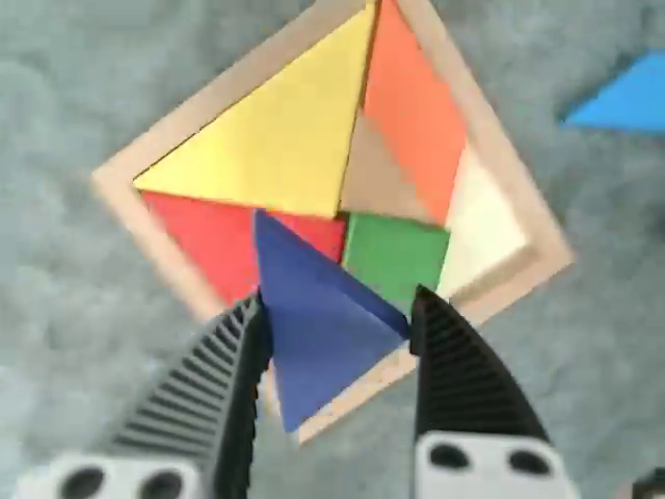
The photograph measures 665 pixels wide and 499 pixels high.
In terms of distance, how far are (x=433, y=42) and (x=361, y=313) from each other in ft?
0.308

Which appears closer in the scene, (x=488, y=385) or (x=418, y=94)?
(x=488, y=385)

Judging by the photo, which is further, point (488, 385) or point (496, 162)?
point (496, 162)

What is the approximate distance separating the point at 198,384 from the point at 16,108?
0.128 meters

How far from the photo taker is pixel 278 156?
15.4 cm

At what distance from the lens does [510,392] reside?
89mm

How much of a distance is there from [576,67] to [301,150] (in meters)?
0.099

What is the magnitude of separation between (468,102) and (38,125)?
0.144 metres

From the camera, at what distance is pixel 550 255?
0.166 metres

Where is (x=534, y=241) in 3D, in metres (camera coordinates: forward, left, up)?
(0.166, -0.072, 0.004)

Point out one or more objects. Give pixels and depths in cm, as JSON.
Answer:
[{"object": "dark blue triangle", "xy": [317, 333], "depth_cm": 11.7}, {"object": "green square", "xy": [395, 254], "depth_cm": 16.0}, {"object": "yellow triangle", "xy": [270, 145], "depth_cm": 15.3}]

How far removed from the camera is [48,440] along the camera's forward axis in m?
0.182

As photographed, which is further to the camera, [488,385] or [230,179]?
[230,179]

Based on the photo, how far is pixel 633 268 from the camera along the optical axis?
176mm

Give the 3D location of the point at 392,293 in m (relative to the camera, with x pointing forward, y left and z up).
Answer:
(0.163, -0.021, -0.014)

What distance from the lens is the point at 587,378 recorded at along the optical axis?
0.185 meters

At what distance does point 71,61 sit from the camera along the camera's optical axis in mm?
156

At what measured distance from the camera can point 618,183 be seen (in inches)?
6.66
